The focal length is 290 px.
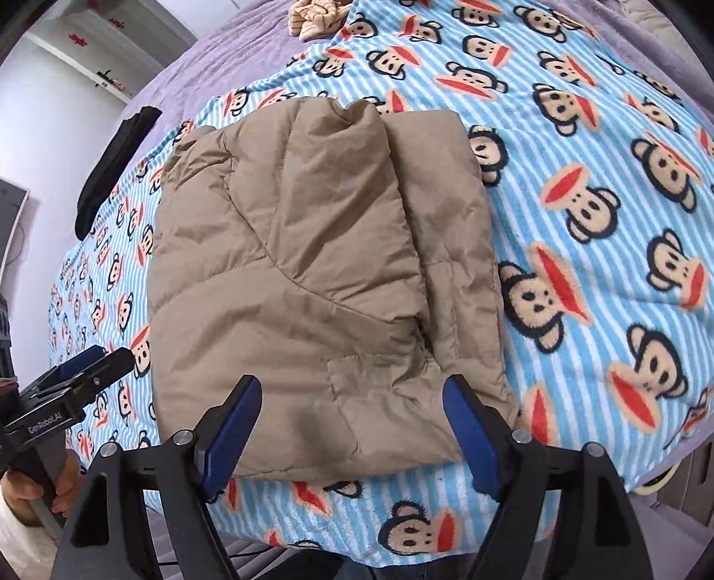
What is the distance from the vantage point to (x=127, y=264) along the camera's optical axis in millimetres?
409

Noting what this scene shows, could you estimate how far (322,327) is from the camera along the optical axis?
0.497 feet

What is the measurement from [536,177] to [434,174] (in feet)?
0.389

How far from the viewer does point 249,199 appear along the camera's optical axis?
0.549 ft

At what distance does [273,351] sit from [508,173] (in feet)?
0.772

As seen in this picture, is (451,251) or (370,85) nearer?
(451,251)

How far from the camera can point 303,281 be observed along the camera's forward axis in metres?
0.153

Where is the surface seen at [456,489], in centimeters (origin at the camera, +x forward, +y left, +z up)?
(16.7, -7.7, -15.0)

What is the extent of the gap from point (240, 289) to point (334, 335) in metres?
0.061

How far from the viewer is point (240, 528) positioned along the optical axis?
20.4 centimetres

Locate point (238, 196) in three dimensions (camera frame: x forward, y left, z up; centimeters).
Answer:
(17.2, 7.8, 6.3)

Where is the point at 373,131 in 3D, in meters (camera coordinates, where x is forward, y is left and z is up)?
(0.158, -0.010, 0.099)

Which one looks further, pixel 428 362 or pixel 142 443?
pixel 142 443

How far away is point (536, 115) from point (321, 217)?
0.254m

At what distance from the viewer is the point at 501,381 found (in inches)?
5.42

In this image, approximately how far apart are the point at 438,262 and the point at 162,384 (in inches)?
8.13

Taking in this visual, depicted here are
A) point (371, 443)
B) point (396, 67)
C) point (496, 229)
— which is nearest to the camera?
point (371, 443)

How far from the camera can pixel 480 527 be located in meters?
0.149

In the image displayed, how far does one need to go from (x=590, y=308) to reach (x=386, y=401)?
0.561 ft

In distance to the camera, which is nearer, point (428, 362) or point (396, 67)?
point (428, 362)

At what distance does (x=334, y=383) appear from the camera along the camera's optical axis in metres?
0.151

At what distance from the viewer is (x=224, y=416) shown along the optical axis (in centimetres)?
8.2

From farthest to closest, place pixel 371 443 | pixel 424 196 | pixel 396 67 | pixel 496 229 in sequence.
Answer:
pixel 396 67 → pixel 496 229 → pixel 424 196 → pixel 371 443
